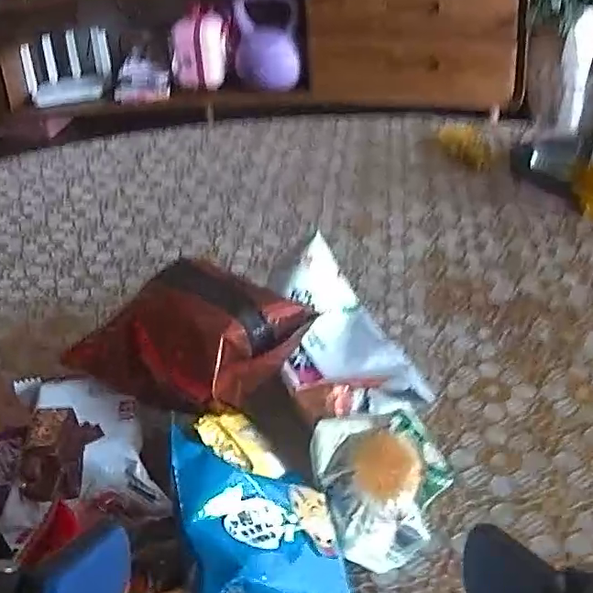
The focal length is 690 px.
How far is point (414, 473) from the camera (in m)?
0.260
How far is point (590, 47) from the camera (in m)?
1.377
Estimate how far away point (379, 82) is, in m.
1.555
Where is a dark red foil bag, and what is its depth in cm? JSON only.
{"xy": [200, 334], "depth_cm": 26.9}
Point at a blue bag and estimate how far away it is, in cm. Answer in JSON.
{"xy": [260, 537], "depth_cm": 20.7}
